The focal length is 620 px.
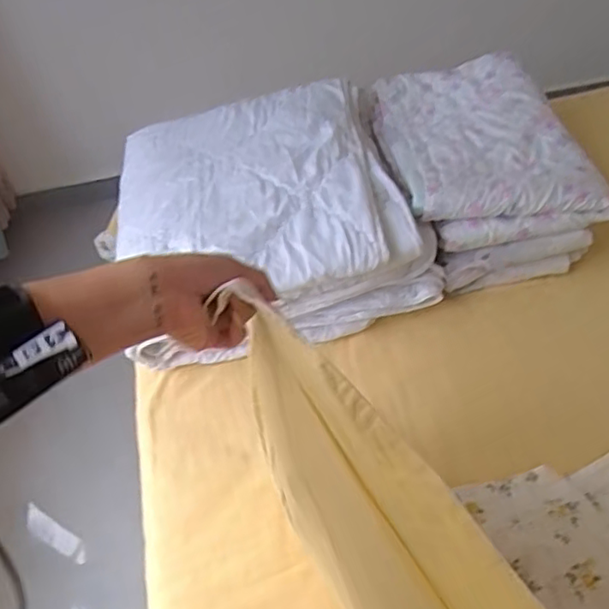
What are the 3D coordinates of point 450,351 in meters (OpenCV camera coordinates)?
(0.248, 0.080, 1.059)

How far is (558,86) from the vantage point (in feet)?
5.540

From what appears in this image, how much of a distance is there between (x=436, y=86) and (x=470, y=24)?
0.203 meters

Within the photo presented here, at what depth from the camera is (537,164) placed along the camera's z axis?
108.7 centimetres

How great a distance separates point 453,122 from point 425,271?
321 mm

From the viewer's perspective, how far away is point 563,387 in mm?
1144

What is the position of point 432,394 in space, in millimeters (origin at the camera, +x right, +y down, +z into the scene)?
(209, 148, 1018)

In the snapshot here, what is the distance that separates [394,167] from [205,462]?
0.610 metres

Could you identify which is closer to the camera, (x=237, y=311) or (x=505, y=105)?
(x=237, y=311)

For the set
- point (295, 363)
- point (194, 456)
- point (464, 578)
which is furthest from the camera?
point (194, 456)

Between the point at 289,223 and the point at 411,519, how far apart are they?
653 mm

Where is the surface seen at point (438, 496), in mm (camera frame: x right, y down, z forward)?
(90, 129, 416)

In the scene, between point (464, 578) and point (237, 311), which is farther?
point (237, 311)

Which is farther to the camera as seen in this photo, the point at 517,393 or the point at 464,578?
the point at 517,393

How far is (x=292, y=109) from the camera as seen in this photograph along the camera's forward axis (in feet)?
3.772

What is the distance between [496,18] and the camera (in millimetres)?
1331

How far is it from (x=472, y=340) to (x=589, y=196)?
304mm

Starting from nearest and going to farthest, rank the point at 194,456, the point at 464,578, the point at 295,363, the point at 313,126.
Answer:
the point at 464,578 < the point at 295,363 < the point at 194,456 < the point at 313,126

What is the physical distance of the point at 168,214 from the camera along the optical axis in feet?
3.593

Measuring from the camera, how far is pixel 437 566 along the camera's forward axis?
0.410 m

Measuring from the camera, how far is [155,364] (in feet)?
3.466

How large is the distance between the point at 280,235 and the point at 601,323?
622 mm

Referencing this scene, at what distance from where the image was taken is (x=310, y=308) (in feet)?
3.338
